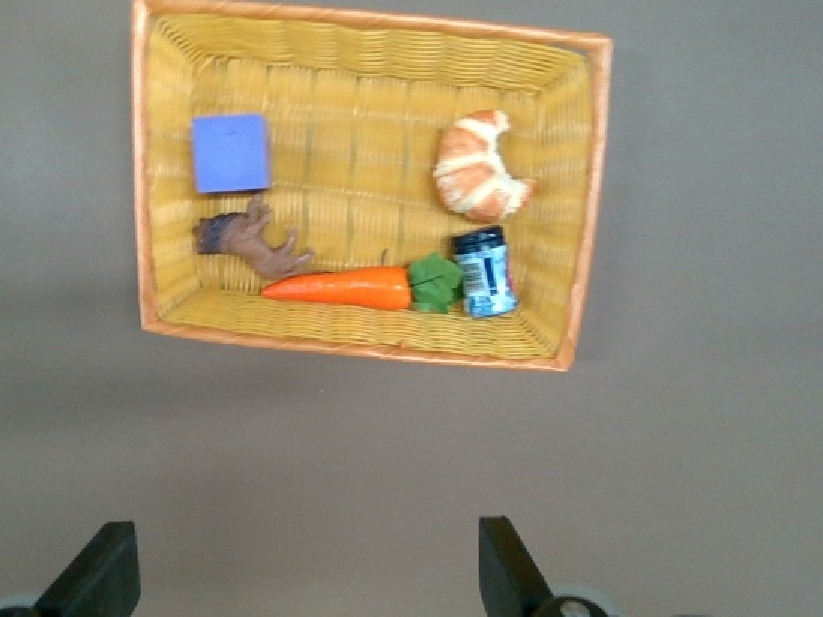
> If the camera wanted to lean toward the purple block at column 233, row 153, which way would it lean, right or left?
left
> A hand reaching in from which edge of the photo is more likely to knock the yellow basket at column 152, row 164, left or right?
left
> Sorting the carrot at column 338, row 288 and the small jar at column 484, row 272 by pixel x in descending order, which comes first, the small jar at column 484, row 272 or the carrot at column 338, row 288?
the small jar
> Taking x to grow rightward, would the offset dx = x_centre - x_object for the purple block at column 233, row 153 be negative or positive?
positive
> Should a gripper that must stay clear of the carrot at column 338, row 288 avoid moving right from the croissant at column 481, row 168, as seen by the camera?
no
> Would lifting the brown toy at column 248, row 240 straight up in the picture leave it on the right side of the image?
no
